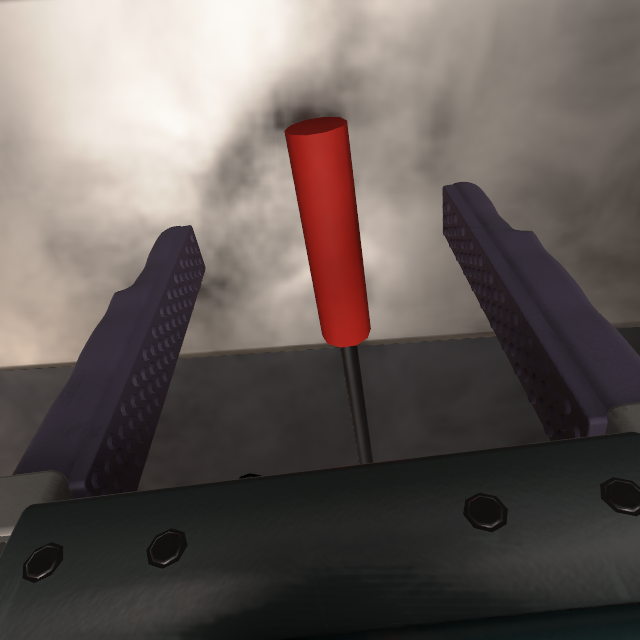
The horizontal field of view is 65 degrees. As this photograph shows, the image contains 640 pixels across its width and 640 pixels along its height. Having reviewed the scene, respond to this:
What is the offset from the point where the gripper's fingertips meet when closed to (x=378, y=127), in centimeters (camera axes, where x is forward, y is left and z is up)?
(1.9, -2.2, 4.1)

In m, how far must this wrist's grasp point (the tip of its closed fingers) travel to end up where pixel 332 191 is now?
0.019

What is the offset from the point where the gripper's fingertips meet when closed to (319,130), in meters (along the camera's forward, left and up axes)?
(0.002, 0.000, 0.033)

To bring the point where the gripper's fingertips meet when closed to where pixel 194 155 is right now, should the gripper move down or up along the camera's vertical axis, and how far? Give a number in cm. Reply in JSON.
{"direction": "up", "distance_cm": 3.2}

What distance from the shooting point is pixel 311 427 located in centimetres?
36.0

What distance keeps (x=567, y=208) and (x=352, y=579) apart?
0.196 m

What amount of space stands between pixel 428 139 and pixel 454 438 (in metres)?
0.248

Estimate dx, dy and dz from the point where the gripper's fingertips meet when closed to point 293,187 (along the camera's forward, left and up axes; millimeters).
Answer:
(31, 10, 22)

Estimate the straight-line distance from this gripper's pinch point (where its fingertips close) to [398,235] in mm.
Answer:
56

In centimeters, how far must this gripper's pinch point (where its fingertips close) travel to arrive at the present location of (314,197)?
1.8

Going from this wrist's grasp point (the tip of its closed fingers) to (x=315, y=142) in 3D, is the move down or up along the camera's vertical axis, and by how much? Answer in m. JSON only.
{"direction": "up", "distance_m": 0.029}

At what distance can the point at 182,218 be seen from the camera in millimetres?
202

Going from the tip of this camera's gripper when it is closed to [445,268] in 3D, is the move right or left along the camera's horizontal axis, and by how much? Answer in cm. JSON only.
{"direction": "right", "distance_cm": 5.5}

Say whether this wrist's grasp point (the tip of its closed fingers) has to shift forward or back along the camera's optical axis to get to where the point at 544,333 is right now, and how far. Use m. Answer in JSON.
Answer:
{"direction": "back", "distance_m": 0.071}

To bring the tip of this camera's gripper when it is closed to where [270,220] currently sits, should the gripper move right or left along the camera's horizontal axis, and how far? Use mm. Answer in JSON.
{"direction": "left", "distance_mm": 20}

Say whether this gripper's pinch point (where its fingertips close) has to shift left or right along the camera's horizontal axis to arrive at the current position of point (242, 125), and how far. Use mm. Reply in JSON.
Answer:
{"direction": "left", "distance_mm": 28}

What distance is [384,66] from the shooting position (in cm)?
17.3

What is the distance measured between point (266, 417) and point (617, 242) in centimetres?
23.8

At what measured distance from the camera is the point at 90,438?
9.0 centimetres

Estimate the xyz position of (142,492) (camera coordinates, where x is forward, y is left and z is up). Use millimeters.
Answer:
(66, 23, -23)
